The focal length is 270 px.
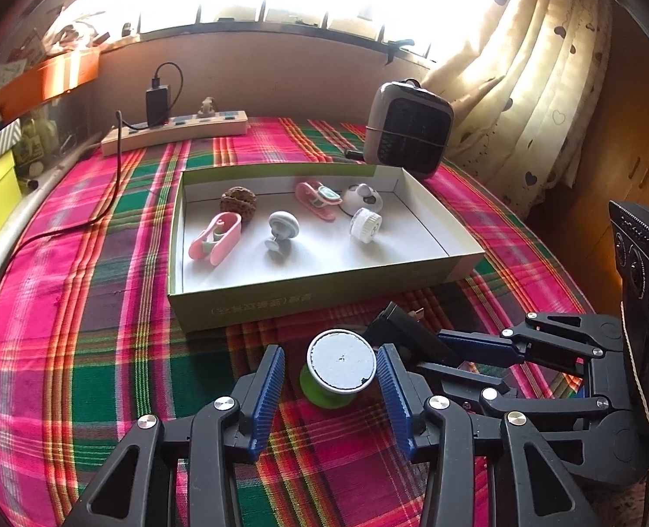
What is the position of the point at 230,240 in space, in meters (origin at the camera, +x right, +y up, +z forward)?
(-0.069, 0.018, 0.190)

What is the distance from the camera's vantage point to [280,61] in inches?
17.90

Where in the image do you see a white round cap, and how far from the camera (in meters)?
(365, 224), 0.214 meters

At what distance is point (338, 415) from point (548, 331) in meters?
0.139

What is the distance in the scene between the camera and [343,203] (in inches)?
10.08

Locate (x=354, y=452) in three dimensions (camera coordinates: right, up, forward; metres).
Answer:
(0.015, -0.097, 0.112)

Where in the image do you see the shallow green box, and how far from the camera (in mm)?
(313, 300), 161 mm

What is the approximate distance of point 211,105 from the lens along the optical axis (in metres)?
0.374

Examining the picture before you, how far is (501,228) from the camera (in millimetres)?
337

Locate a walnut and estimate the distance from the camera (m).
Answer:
[239, 200], 0.202 m

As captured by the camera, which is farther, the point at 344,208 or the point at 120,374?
the point at 344,208

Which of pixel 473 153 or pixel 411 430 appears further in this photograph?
pixel 473 153

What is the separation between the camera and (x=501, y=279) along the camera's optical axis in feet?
0.799

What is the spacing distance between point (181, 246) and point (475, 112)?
0.744 m

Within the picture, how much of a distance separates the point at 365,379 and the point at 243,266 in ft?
0.384

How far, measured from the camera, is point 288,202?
0.254 metres

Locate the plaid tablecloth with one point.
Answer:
(90,335)

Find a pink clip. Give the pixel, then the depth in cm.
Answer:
(215, 242), 17.8 cm

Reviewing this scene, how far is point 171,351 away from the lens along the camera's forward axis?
13.3cm

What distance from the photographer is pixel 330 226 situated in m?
0.239

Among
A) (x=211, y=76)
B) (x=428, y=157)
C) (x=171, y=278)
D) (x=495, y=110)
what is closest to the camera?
(x=171, y=278)

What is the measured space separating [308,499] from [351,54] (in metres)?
0.706
